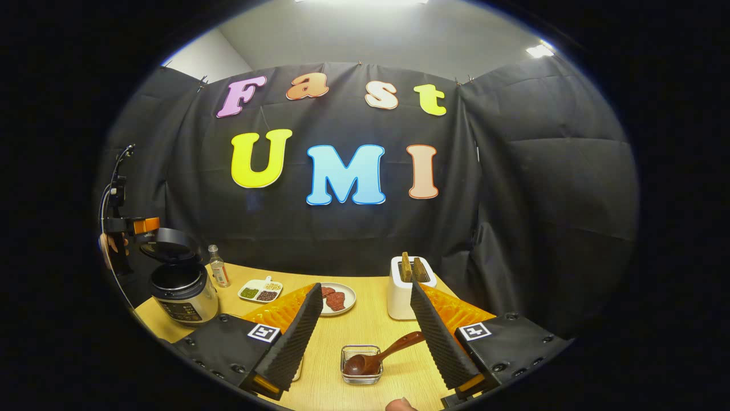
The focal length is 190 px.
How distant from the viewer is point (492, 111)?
71.4cm

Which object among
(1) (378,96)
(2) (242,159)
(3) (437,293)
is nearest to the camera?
(3) (437,293)

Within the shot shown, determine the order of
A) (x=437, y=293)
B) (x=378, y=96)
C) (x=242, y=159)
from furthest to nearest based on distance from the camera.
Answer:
(x=378, y=96) → (x=242, y=159) → (x=437, y=293)

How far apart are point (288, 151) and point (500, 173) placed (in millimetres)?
1067

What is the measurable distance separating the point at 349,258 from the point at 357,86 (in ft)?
3.59

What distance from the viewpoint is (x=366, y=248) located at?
90.4 centimetres

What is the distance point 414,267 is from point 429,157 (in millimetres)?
689

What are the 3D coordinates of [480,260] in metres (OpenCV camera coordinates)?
(0.584, 0.297, 0.779)

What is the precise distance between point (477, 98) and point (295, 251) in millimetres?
1490

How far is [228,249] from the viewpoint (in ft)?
2.50

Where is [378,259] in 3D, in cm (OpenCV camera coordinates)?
(6.1, 29.6, 91.9)

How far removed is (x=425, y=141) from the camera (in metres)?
0.93

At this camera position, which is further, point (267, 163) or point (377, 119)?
point (377, 119)

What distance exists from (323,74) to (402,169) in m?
0.83

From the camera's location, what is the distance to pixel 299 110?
795 mm

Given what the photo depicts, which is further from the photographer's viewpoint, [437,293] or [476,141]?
[476,141]

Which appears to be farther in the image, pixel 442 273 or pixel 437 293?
pixel 442 273

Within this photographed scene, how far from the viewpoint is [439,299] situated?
10.5 centimetres

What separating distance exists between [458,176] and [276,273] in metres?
1.11

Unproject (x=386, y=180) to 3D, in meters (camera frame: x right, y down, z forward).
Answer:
(0.101, -0.159, 0.897)

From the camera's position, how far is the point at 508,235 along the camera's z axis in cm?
66.7

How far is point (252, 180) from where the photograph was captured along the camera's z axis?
0.76 metres

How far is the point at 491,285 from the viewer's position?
662 mm
